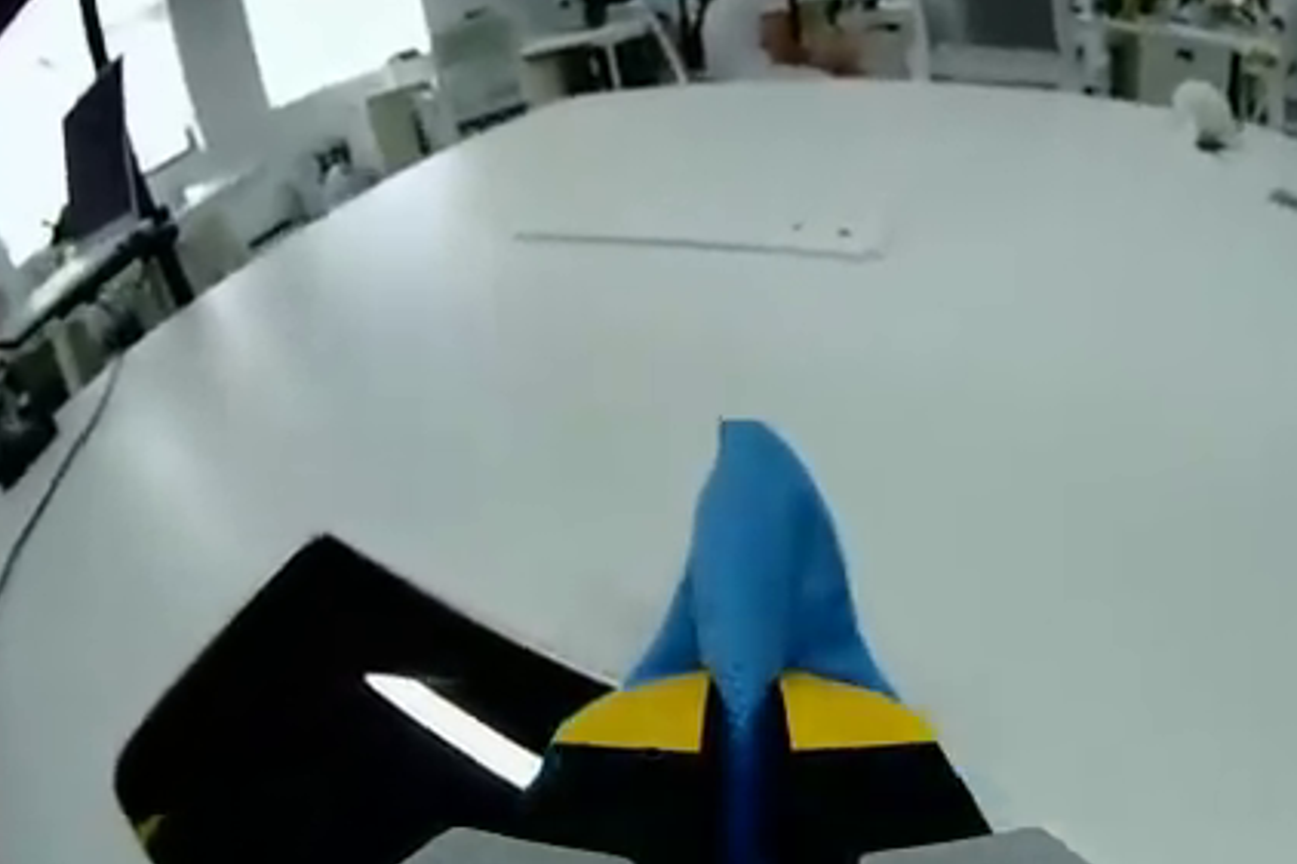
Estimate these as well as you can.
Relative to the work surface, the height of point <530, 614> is 0.0 centimetres.
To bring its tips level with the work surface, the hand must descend 5.0 centimetres.
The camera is 17.0 centimetres above the work surface.
